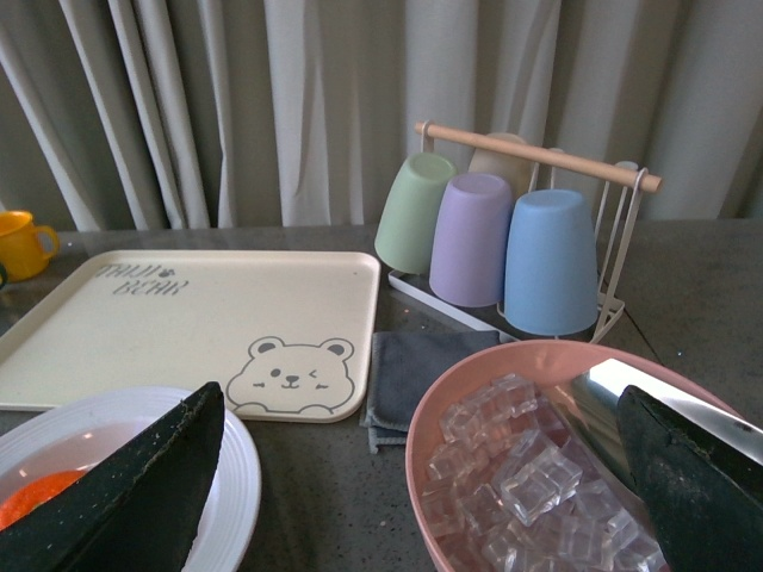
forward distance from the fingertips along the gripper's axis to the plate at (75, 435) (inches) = 6.9
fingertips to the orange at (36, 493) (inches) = 12.9
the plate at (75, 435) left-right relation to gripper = left
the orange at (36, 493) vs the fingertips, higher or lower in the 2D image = lower
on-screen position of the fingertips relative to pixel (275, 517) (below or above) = above
